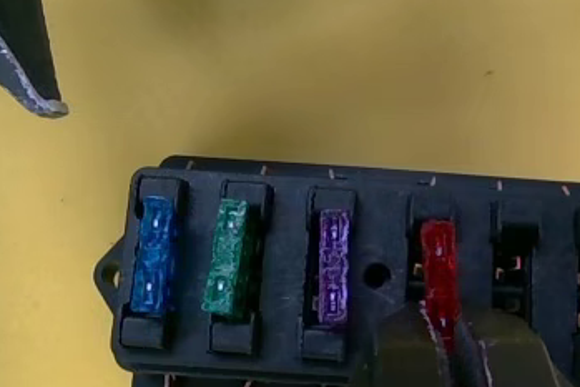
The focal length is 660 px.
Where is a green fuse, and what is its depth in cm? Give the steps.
Pixel: (233, 240)
Edge pixels: (222, 316), (241, 202)
Apparent size = √((241 - 222)² + (316 - 202)²) = 116 px
Actual size ≈ 1.9 cm
Depth = focal length × actual size / apparent size = 660 × 1.9 / 116 = 10.8 cm
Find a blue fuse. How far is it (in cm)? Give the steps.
Pixel: (155, 256)
Edge pixels: (148, 314), (162, 198)
Apparent size = √((162 - 148)² + (314 - 198)²) = 117 px
Actual size ≈ 2.0 cm
Depth = focal length × actual size / apparent size = 660 × 2.0 / 117 = 11.3 cm
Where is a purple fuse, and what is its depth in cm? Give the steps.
Pixel: (333, 306)
Edge pixels: (332, 324), (335, 210)
Apparent size = √((335 - 332)² + (324 - 210)²) = 114 px
Actual size ≈ 2.0 cm
Depth = focal length × actual size / apparent size = 660 × 2.0 / 114 = 11.6 cm
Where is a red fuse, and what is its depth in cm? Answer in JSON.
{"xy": [439, 231], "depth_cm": 11.1}
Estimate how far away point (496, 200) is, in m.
0.12
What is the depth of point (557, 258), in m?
0.12
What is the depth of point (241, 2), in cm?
14.9
